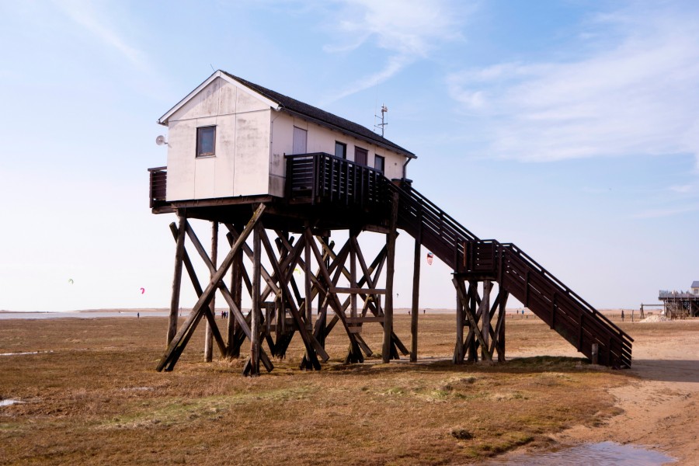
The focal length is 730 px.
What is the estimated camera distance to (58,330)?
195 ft

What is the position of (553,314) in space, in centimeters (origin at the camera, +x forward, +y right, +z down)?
(2255, 630, 253)

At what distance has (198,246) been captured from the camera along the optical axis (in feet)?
80.2

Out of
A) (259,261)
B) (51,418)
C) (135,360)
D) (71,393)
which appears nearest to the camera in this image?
(51,418)

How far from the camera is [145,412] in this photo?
1443cm

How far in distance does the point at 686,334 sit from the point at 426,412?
3769cm

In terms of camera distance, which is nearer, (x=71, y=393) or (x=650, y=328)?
(x=71, y=393)

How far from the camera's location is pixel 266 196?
22.6 meters

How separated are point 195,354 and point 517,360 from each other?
533 inches

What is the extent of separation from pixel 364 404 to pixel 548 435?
13.8 feet

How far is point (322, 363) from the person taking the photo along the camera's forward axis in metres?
26.6

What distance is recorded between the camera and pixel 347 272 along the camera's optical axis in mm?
28562

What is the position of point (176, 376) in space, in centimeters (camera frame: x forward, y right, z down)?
(2133, -505, 419)

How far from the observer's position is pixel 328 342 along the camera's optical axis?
39.3 metres

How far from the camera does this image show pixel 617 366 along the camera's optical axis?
22.2 meters

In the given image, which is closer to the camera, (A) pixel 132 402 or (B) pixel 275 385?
(A) pixel 132 402

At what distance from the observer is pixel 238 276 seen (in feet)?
86.7

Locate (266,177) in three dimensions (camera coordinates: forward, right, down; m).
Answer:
(22.55, -2.56, -1.72)

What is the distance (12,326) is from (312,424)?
6016cm

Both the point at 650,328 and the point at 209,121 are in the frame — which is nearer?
the point at 209,121

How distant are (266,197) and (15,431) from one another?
37.8 ft

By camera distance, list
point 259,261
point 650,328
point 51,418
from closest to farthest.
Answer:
point 51,418
point 259,261
point 650,328

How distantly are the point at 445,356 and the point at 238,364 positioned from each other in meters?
8.93
